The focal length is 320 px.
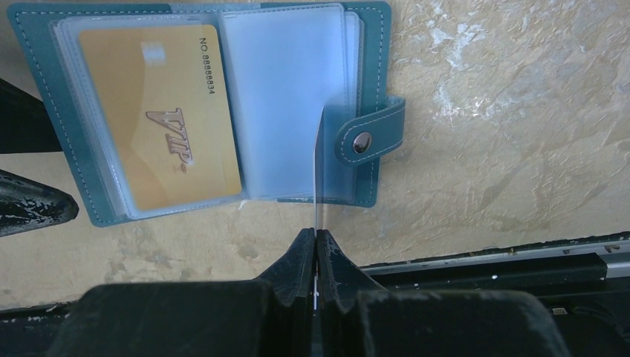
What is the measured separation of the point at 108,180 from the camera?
0.16 metres

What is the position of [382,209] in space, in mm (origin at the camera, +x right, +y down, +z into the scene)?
(36, 15, 190)

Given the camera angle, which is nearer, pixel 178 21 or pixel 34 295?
pixel 178 21

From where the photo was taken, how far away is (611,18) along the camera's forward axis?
0.14 meters

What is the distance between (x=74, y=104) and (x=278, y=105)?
8.9 cm

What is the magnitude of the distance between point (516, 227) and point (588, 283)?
0.196 feet

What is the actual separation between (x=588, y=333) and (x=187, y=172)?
22.8 cm

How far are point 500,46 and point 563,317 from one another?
155 millimetres

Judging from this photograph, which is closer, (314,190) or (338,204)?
(314,190)

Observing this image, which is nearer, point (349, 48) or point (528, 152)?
point (349, 48)

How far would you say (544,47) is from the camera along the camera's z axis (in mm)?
143

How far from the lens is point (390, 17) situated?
14.0 centimetres

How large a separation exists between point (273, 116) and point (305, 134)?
0.72 inches

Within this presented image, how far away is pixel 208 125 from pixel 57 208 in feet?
0.22

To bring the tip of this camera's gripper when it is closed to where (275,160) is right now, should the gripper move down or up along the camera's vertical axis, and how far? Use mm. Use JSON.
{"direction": "up", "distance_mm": 38}

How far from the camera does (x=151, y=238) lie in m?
0.22

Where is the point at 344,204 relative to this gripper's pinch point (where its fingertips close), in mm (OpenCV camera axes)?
(15, -14, 36)

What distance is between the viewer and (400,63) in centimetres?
15.3

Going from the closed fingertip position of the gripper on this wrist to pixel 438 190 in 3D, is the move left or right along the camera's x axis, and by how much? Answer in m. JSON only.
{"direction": "right", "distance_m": 0.068}

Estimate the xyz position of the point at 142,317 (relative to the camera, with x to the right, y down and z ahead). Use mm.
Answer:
(-18, 13, 31)

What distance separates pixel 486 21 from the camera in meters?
0.14

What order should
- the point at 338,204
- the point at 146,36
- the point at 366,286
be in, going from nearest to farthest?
the point at 366,286
the point at 146,36
the point at 338,204

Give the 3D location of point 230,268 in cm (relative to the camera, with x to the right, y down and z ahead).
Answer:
(-6.3, 6.0, 22.6)

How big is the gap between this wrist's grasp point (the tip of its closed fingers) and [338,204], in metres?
0.05

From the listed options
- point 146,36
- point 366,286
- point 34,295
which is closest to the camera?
point 366,286

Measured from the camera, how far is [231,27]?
0.14 metres

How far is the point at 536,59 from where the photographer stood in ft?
0.48
